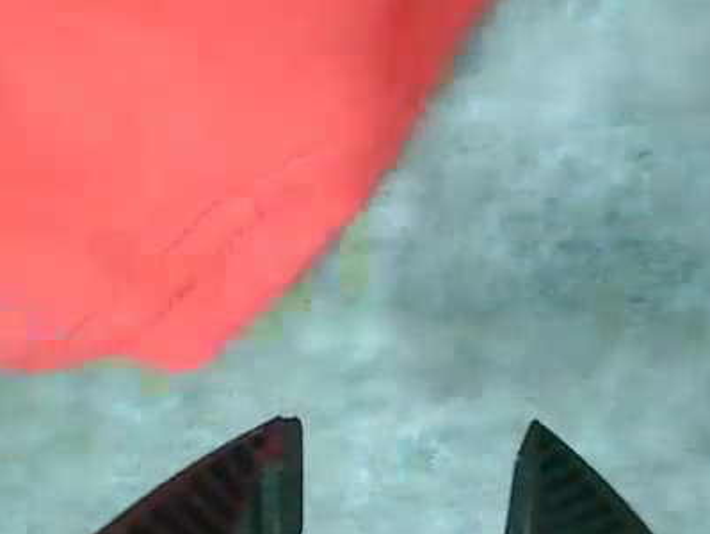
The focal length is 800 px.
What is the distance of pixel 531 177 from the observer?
0.457 ft

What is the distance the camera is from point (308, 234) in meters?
0.143

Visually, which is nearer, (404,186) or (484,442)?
(404,186)

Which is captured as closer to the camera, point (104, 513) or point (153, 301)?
point (153, 301)

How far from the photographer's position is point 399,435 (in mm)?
162

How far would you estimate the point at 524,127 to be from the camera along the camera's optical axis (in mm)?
136

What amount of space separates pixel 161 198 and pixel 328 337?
0.040 metres

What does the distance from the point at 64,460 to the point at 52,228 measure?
0.053 metres

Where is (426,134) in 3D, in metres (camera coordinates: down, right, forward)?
(-0.022, 0.012, 0.137)

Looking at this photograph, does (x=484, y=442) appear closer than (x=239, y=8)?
No

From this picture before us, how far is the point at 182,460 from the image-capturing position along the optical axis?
166 millimetres

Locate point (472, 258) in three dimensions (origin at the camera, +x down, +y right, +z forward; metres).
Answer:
(-0.001, 0.021, 0.146)

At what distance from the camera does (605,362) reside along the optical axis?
6.05 inches

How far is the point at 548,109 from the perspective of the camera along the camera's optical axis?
135 millimetres

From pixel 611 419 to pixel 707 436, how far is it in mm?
20

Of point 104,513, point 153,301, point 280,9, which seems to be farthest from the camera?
point 104,513

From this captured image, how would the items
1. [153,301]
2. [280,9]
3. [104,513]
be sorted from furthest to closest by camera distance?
[104,513]
[153,301]
[280,9]

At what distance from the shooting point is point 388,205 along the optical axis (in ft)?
0.466

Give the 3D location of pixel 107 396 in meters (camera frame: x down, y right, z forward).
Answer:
(0.026, -0.050, 0.160)

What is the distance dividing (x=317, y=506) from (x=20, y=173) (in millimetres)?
89

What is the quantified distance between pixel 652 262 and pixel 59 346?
11.1 centimetres

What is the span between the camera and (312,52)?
13.0 cm

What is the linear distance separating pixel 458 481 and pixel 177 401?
0.061 metres
